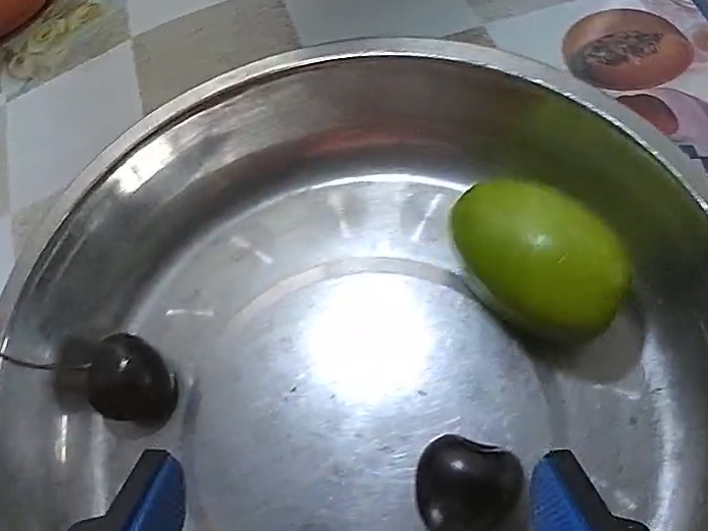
- Which direction must the green fruit at pixel x=546, y=263 be moved, horizontally, to be centred in the photograph?
A) left
B) right
- A)
- Estimate the width of the green fruit at pixel x=546, y=263: is it below 8 cm?
A) Yes
B) No
- A)
